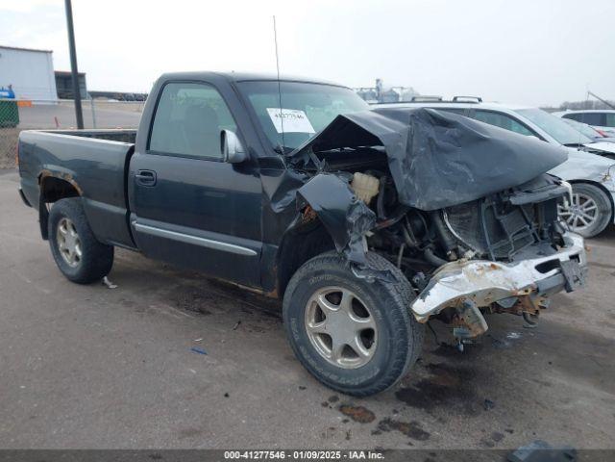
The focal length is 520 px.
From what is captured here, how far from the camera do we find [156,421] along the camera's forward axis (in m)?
2.89

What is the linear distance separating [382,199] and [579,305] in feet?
8.38

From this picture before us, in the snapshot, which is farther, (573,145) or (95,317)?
(573,145)

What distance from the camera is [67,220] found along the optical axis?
4941mm

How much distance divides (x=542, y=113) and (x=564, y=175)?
1.41 metres

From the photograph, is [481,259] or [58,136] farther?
[58,136]

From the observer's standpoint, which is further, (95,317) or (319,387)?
(95,317)

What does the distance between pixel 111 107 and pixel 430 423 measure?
38.8m

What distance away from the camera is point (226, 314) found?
4.36m

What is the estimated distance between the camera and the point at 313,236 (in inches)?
136

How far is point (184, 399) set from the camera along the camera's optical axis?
10.2ft

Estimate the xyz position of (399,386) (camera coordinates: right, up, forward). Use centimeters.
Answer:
(58, -98, 326)

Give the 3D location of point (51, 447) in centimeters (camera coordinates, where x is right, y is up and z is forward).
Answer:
(-133, -112, 267)

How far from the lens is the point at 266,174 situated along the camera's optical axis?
3357 mm

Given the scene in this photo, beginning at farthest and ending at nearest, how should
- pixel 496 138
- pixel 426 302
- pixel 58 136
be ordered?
pixel 58 136
pixel 496 138
pixel 426 302

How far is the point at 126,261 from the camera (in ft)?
19.1

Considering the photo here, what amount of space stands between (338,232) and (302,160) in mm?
711

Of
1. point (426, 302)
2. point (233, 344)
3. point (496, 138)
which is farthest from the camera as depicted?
point (233, 344)

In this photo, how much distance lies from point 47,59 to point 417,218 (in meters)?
38.5

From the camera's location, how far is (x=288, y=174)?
3262 mm

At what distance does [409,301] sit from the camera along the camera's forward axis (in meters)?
2.86

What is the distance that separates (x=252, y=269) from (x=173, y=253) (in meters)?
0.83

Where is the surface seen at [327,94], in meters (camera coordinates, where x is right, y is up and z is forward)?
(0.17, 1.14, 4.32)
